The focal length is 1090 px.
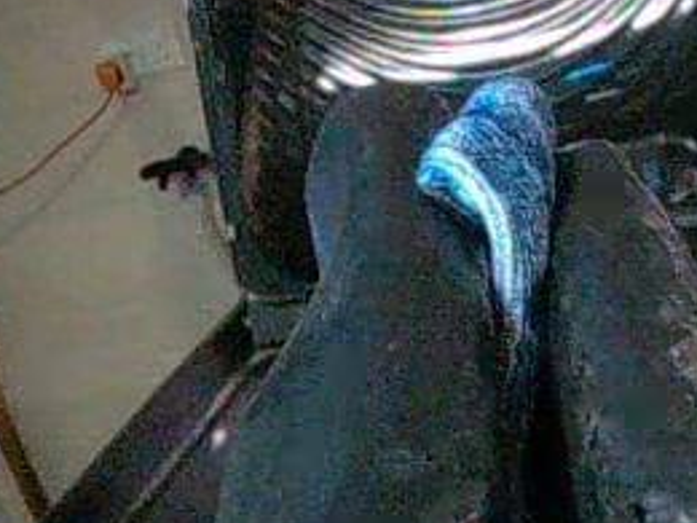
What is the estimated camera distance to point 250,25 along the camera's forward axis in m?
0.718

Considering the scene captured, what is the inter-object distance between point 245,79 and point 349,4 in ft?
0.299

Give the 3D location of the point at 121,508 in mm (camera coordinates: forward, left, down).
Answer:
(568, 112, 120)

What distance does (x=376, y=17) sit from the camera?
0.679 metres

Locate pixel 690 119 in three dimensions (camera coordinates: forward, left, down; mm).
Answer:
(628, -202, -84)

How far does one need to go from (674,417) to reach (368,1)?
643mm

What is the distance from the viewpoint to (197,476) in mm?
602

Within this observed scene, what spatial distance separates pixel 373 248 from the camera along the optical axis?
0.071m

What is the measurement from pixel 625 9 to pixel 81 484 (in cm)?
40.1

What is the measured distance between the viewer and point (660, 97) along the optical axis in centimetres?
62.8

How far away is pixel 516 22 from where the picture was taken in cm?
64.4

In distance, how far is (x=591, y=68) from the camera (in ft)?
2.085

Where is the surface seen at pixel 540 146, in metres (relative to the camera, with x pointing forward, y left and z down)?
(0.080, -0.014, -0.009)

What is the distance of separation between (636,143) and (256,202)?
25.7 cm

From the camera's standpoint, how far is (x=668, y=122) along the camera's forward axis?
2.072ft

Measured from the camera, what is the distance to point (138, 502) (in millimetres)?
568
